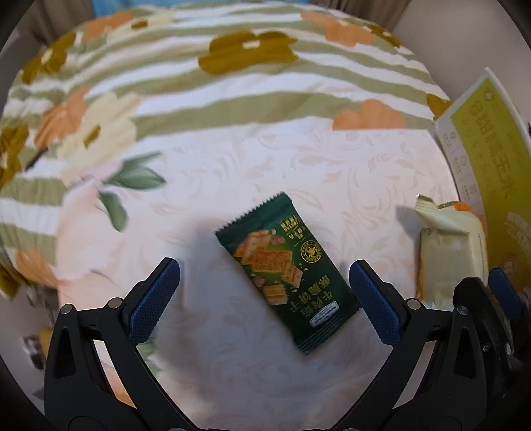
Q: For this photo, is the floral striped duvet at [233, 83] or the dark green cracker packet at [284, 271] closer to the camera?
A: The dark green cracker packet.
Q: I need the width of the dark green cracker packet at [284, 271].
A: Roughly 4.7 cm.
